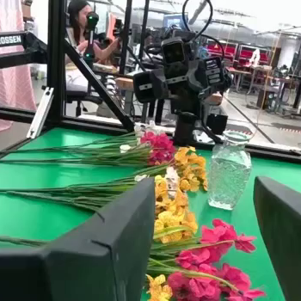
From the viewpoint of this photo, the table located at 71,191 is 44.6 centimeters away.
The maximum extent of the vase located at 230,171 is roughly 13.8 centimeters.
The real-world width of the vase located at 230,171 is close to 6.6 centimeters.
